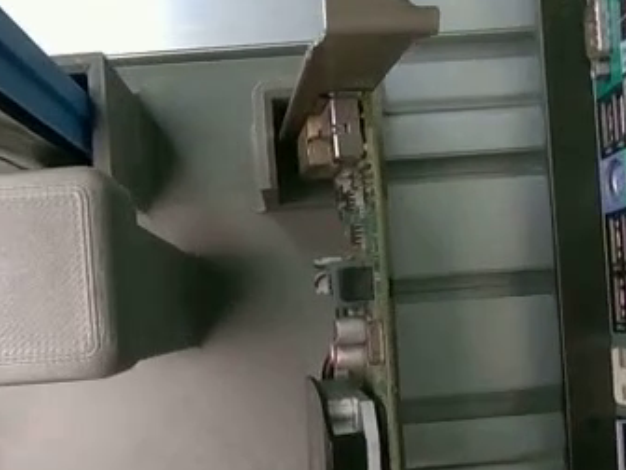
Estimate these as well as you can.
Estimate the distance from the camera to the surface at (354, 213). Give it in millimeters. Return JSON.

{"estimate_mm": 179}

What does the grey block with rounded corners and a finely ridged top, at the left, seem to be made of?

It seems to be made of 3D-printed plastic.

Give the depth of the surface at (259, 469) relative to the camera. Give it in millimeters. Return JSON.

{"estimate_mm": 229}

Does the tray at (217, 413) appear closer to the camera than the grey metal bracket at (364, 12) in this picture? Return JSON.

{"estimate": false}

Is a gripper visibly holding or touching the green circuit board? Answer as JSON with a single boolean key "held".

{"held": false}

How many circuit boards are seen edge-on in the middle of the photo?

There is one circuit board seen edge-on in the middle.

